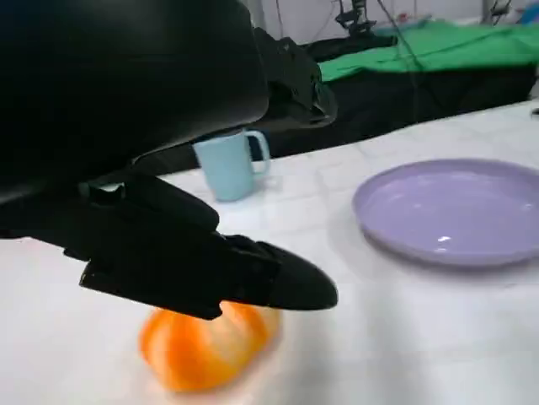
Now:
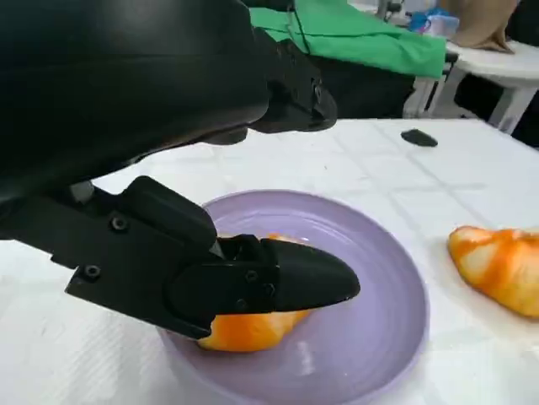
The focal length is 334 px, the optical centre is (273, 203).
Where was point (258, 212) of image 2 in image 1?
[414, 177]
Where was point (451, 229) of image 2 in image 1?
out of view
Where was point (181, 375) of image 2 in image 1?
[389, 262]
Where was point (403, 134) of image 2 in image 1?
[535, 111]
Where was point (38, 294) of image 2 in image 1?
[283, 236]
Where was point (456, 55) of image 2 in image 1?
out of view
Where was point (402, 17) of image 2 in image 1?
[512, 16]
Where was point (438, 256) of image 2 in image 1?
out of view
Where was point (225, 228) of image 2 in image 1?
[391, 189]
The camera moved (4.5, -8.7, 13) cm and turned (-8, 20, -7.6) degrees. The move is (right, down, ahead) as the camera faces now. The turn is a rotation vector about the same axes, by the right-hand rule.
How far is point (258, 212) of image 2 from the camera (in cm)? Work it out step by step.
Same point in image 1: (414, 177)
Lens distortion: small
Corrected for the turn = (414, 177) rotated by (8, -20, 7.6) degrees = (296, 143)
Disparity in y = 143 - 212 = -69 px
Pixels from centre = 143 - 203 = -60 px
Depth = (focal length × move down - pixels from centre × move ahead) / disparity = (334 × (-8.7) - (-60) × 13) / (-69) = (-2905.8 - (-780)) / (-69) = -2125.8 / (-69) = 30.8 cm
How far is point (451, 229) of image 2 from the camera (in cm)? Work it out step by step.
Same point in image 1: out of view, so can't triangulate
Depth by eye ≈ 34.3 cm
